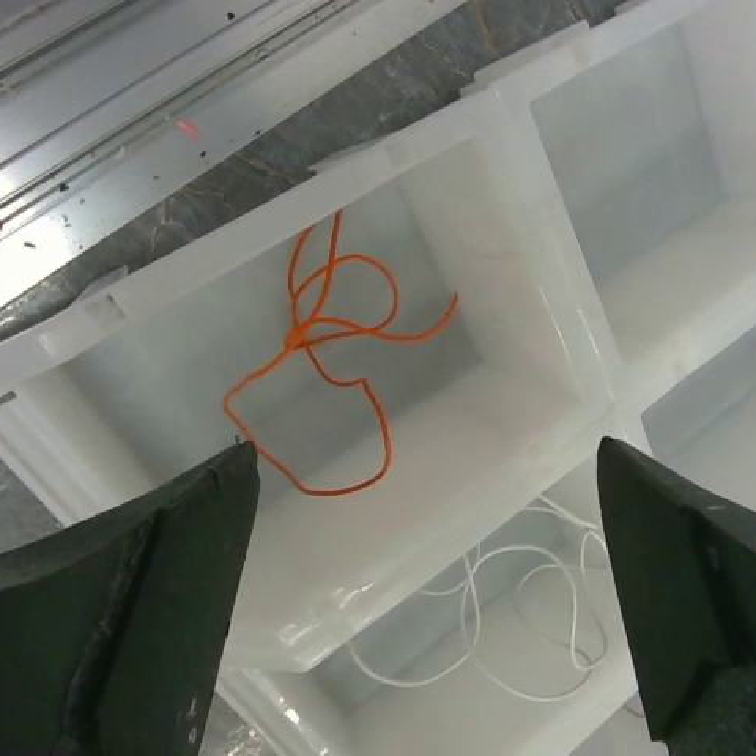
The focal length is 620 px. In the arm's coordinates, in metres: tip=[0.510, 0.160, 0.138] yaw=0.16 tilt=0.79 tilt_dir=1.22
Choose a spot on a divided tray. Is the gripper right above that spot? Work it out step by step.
Divided tray: at (553, 301)
Where the gripper would land: (298, 375)
Gap right in the image: about 0.070 m
Gap up in the image: about 0.033 m
Image right, in the arm's axes = (cos(yaw), sin(yaw)) = (cos(0.16), sin(0.16)) = (0.987, 0.159)
Image up, in the arm's axes = (-sin(yaw), cos(yaw)) = (-0.159, 0.987)
Move = gap right * image right + gap up * image up = 0.070 * (0.987, 0.159) + 0.033 * (-0.159, 0.987) = (0.064, 0.044) m
Target = tip + move = (0.510, 0.160) + (0.064, 0.044) = (0.574, 0.204) m
Length of the move = sqrt(0.064^2 + 0.044^2) = 0.078 m
Lined up (within 0.02 m)? 0.078 >= 0.02, so no
